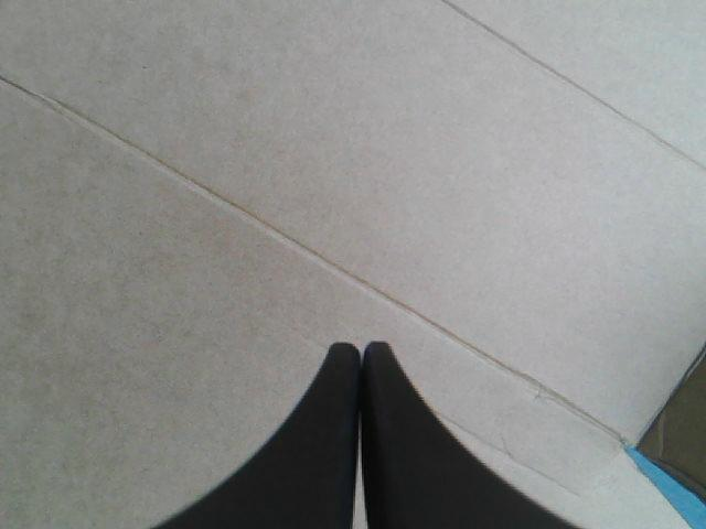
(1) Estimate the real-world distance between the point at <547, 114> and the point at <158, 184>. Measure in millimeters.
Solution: 143 mm
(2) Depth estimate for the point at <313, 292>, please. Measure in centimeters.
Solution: 20.7 cm
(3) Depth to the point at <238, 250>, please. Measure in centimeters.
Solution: 20.5 cm
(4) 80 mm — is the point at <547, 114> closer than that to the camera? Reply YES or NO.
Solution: NO
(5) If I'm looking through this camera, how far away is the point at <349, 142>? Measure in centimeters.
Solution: 19.8 cm
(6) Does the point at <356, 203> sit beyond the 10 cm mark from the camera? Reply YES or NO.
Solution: YES
